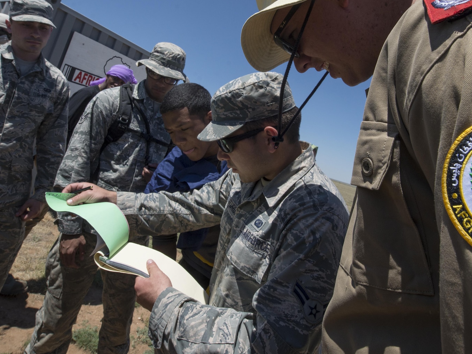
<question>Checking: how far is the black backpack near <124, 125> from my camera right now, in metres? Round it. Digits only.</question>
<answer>1.4</answer>
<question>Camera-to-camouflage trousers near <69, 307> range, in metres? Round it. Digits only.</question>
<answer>1.3</answer>
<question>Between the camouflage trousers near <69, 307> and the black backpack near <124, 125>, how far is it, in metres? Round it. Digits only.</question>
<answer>0.6</answer>
